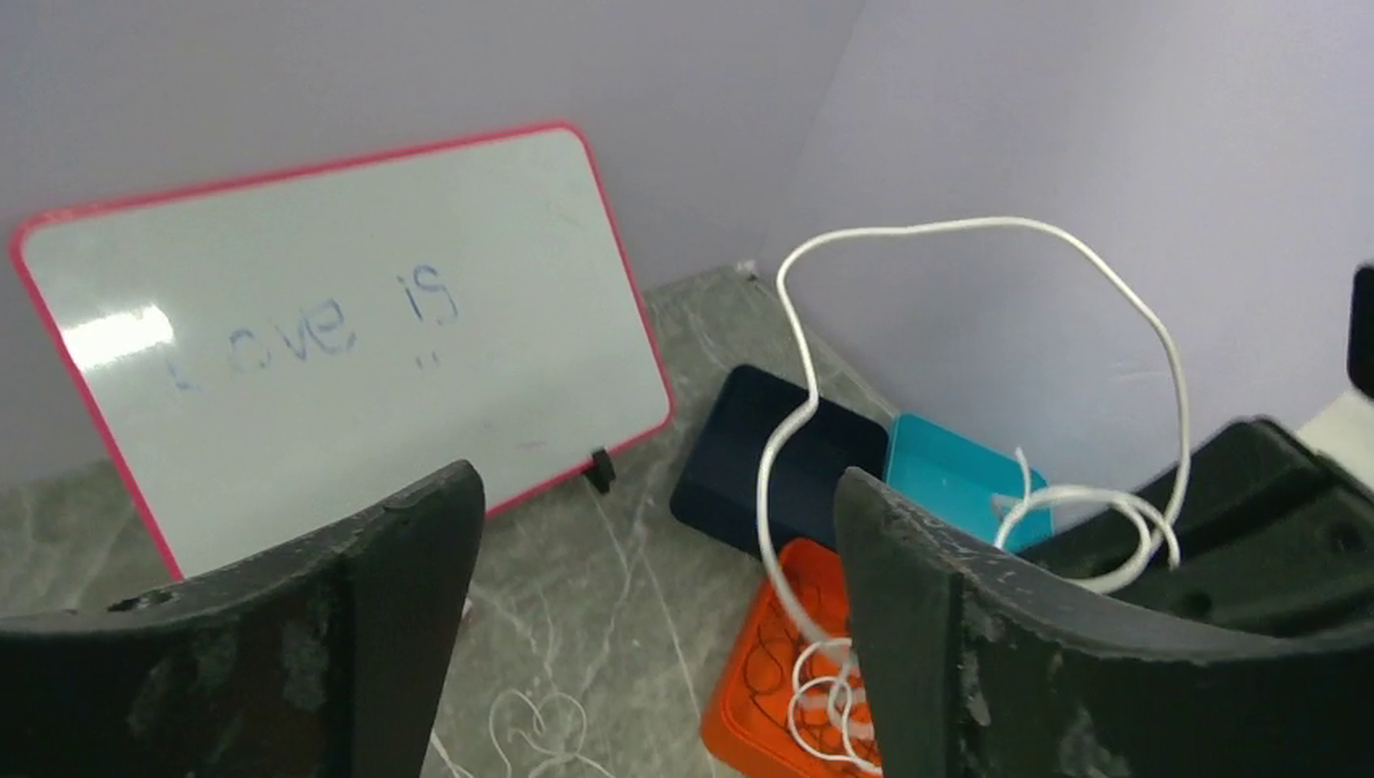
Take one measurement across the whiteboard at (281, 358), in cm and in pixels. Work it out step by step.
Real span ≈ 41.5 cm
Edge pixels: (86, 401), (632, 282)
Span in the image = √((632 − 86)² + (401 − 282)²) = 559 px
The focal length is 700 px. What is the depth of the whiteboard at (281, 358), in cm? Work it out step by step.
Depth = focal length × real span ÷ span in the image = 700 × 41.5 ÷ 559 = 52.0 cm
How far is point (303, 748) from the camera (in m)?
0.08
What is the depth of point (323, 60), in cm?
46.7
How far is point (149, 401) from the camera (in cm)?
45.3
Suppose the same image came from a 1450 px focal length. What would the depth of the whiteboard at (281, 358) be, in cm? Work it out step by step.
Depth = focal length × real span ÷ span in the image = 1450 × 41.5 ÷ 559 = 107.6 cm
